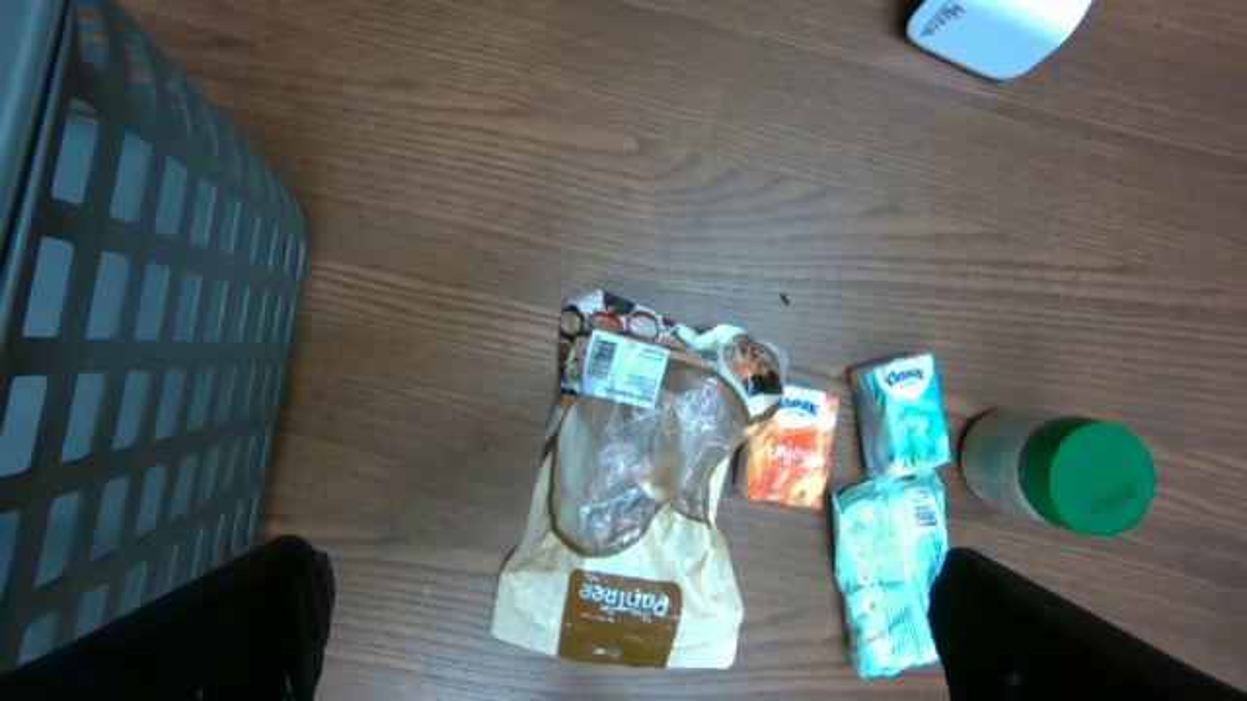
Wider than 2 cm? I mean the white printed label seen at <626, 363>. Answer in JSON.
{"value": true}
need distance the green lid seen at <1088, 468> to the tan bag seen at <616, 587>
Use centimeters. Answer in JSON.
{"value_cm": 27.7}
